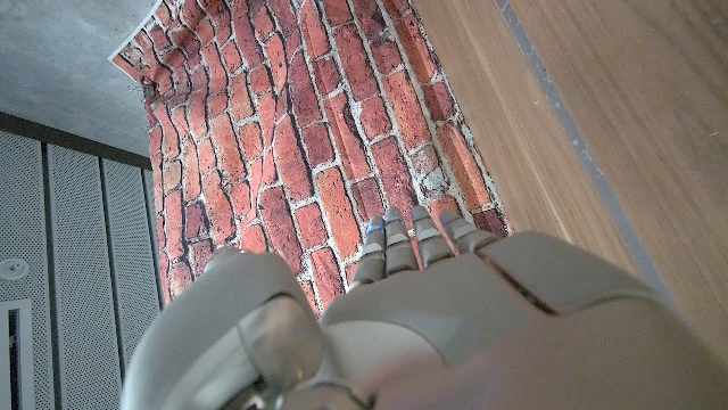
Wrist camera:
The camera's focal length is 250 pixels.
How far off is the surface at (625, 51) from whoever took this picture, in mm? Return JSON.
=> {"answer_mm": 170}
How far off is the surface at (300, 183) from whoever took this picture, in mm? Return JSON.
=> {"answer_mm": 571}
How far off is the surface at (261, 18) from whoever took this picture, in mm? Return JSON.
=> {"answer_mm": 747}
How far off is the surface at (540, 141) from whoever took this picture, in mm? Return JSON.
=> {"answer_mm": 299}
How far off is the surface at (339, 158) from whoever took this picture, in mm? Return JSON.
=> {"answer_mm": 572}
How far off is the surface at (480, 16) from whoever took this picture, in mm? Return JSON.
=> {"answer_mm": 330}
